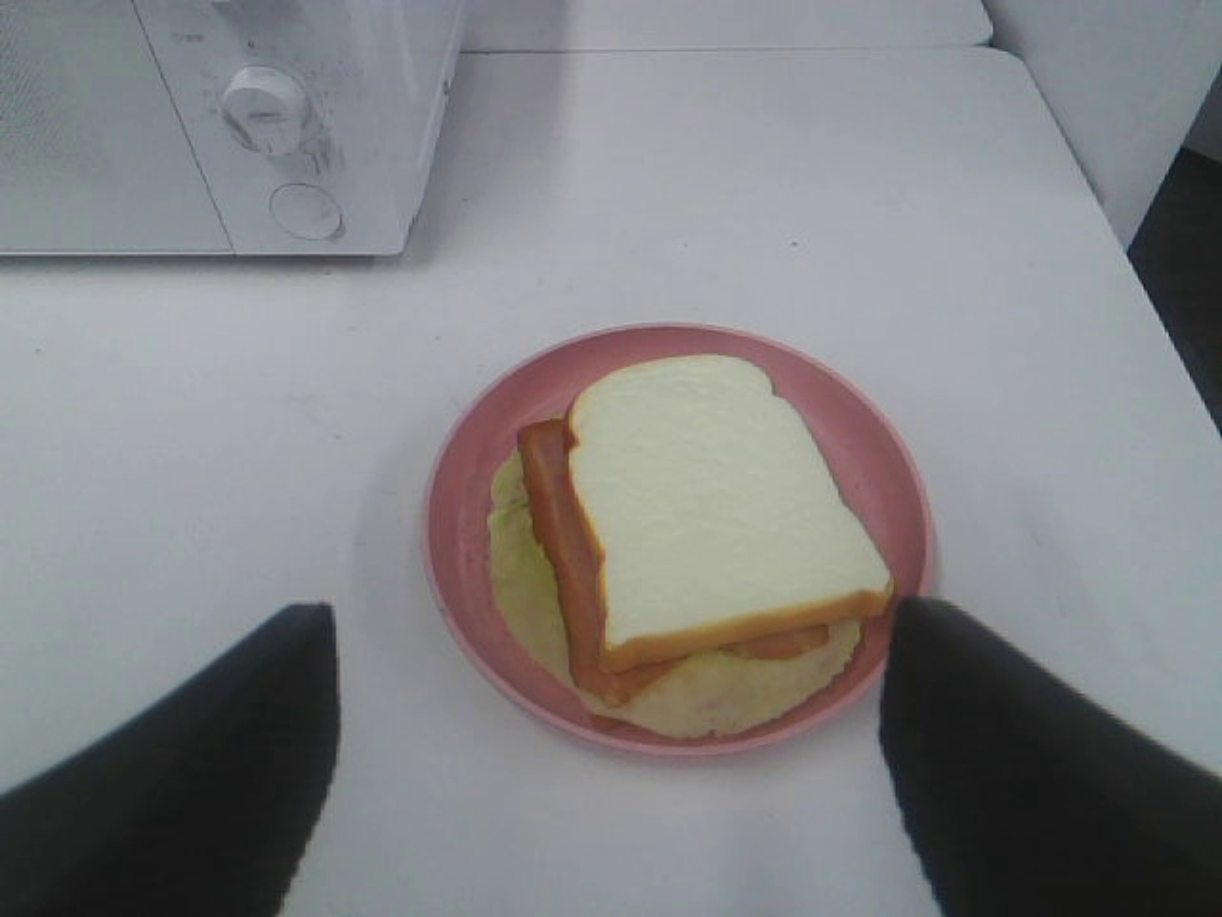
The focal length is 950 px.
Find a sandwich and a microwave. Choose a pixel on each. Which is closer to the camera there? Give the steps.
Sandwich: pixel (716, 505), depth ≈ 37.1 cm
Microwave: pixel (289, 115), depth ≈ 44.1 cm
Depths: 37.1 < 44.1
Closer to the camera: sandwich
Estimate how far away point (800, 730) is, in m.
0.342
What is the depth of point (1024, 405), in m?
0.470
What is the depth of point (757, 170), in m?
0.599
